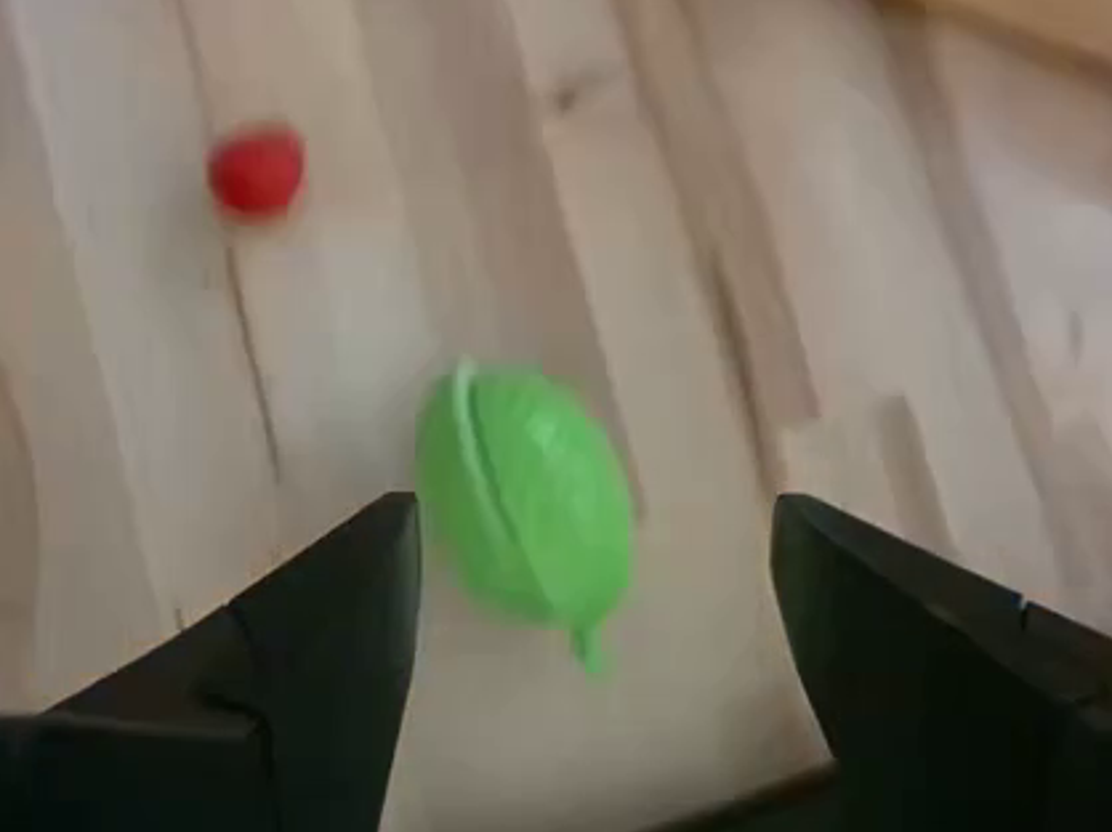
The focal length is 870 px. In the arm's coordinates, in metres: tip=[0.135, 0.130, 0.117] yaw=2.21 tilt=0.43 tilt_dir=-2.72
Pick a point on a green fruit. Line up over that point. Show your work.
Green fruit: at (522, 498)
Going straight down, the gripper lands at: (540, 488)
Offset right in the image ≈ -0.005 m
Offset up in the image ≈ -0.003 m
Image right, in the arm's axes = (cos(yaw), sin(yaw)) = (cos(2.21), sin(2.21)) = (-0.597, 0.803)
Image up, in the arm's axes = (-sin(yaw), cos(yaw)) = (-0.803, -0.597)
Move = offset right · image right + offset up · image up = -0.005 · (-0.597, 0.803) + (-0.003) · (-0.803, -0.597) = (0.005, -0.002) m
Target = tip + move = (0.135, 0.130) + (0.005, -0.002) = (0.140, 0.128) m
Distance to move = √(0.005² + (-0.002)²) = 0.005 m
Lined up already (within 0.02 m)? 0.005 < 0.02, so yes
